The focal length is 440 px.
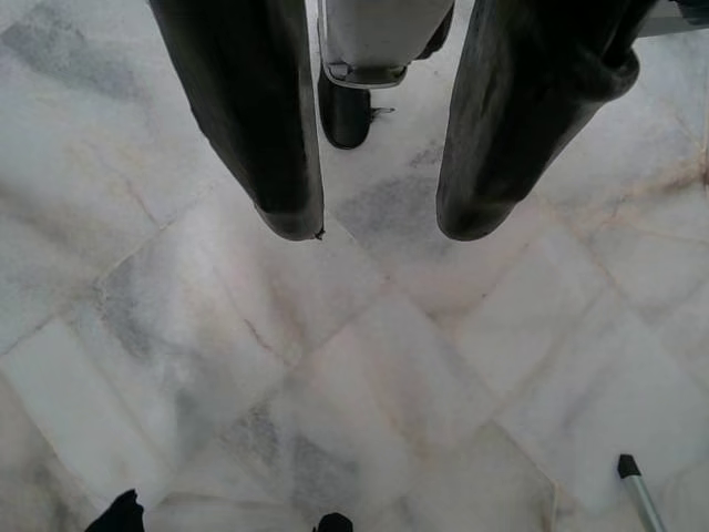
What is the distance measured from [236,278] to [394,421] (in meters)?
0.31

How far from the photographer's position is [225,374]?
63.1 cm

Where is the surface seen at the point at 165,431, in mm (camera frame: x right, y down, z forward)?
(-274, 228, 631)

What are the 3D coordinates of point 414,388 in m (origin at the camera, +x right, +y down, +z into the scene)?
(0.088, 0.170, 0.653)

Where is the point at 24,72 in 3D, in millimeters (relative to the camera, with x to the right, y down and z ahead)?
(-432, -262, 570)

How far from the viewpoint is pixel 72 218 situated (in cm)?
59.4

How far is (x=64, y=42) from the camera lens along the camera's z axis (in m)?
0.57

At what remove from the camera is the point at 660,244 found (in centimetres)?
66.8

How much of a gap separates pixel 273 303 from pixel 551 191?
0.43 m

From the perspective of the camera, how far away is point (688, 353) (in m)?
0.69

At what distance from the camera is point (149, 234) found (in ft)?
1.99

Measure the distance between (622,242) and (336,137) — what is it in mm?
454

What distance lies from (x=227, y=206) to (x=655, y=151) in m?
0.63

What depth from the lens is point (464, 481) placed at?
2.220 ft

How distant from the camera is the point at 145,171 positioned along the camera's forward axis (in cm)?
59.8

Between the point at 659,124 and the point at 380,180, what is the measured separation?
427 mm

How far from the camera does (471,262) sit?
2.098 ft

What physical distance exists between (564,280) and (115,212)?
650 mm
